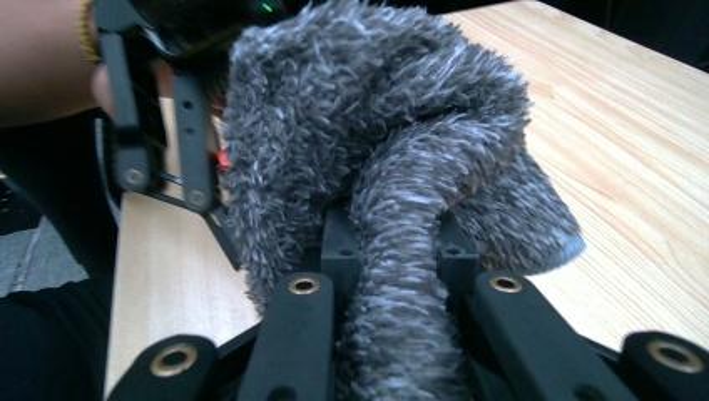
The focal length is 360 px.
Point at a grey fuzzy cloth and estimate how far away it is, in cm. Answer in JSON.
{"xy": [377, 109], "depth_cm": 8.3}
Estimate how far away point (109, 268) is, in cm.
51.2
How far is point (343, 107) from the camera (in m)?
0.080
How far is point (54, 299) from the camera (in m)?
0.306
